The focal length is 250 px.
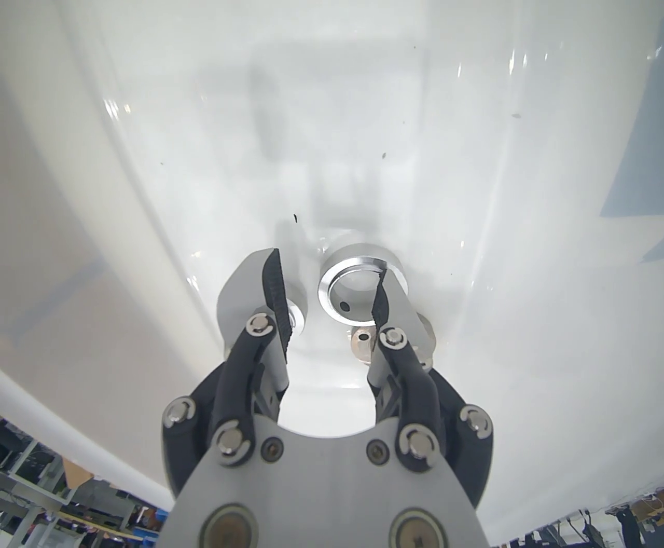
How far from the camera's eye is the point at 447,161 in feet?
0.35

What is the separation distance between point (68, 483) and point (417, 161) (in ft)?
1.99

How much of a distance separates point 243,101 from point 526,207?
13.6cm

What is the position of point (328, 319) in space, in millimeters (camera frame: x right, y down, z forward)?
(3, 28, 169)

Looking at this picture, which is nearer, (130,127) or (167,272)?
(130,127)

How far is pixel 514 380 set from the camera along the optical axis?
0.616 feet

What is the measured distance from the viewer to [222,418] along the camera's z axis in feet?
0.21

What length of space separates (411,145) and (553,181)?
0.07 metres

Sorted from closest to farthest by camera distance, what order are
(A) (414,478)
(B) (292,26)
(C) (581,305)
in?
(A) (414,478)
(B) (292,26)
(C) (581,305)

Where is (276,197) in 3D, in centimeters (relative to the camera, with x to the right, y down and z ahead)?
(-2.3, -4.0, 12.3)

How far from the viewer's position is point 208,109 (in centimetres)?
10.3

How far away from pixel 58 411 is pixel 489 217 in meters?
0.21

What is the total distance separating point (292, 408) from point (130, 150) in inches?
9.50

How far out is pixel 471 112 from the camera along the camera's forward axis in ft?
0.31

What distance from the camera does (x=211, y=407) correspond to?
2.87 inches

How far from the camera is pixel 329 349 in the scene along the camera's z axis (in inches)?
7.41

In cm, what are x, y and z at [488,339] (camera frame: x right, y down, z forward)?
(11.3, 4.2, 16.5)

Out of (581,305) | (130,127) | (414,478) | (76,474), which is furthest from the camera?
(76,474)

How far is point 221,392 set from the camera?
7.0cm

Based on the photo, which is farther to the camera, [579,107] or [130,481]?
[130,481]

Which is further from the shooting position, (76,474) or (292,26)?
(76,474)

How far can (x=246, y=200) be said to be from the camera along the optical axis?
12.5 centimetres
